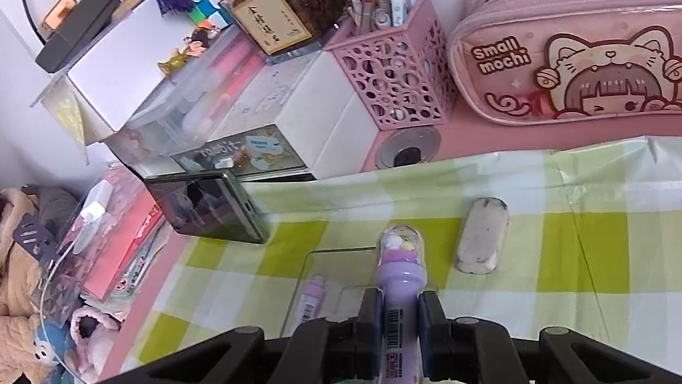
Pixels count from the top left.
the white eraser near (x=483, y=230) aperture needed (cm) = 3
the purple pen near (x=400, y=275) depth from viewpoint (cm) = 14
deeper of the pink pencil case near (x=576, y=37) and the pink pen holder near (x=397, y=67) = pink pen holder
